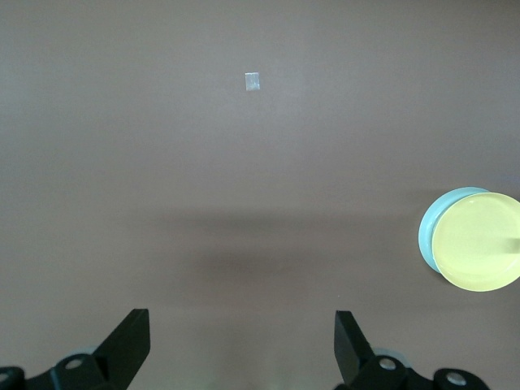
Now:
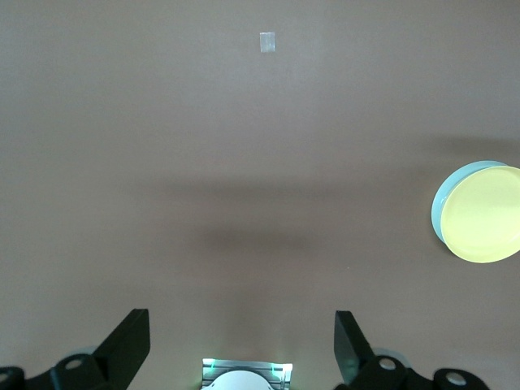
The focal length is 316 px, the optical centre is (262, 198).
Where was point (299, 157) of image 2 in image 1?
[286, 187]
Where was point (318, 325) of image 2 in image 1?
[313, 358]
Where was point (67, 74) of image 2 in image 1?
[68, 115]
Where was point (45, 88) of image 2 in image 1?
[48, 128]
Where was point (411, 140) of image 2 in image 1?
[396, 168]
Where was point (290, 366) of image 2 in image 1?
out of view
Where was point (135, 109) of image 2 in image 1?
[130, 145]
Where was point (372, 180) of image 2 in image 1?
[360, 209]
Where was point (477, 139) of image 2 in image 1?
[461, 166]
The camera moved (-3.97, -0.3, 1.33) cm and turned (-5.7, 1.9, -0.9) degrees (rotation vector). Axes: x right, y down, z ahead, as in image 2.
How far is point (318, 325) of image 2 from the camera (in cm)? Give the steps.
Match in image 1: (313, 358)
Lens distortion: small
Without the rotation = (313, 358) rotated by (5.7, -1.9, 0.9) degrees = (298, 320)
Disparity in x = 298 - 318 = -20 px
Pixels from centre = 298 - 262 = 36 px
Depth = (focal length × move right - pixels from centre × move ahead) / disparity = (316 × (-3.97) - 36 × 1.33) / (-20) = (-1254.52 - 47.88) / (-20) = -1302.4 / (-20) = 65.1 cm
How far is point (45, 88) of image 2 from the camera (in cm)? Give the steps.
Match in image 1: (48, 128)
Lens distortion: small
Without the rotation = (48, 128) rotated by (5.7, -1.9, 0.9) degrees = (27, 88)
Disparity in x = 27 - 45 = -18 px
Pixels from centre = 27 - 262 = -235 px
Depth = (focal length × move right - pixels from centre × move ahead) / disparity = (316 × (-3.97) - (-235) × 1.33) / (-18) = (-1254.52 - (-312.55)) / (-18) = -941.97 / (-18) = 52.3 cm
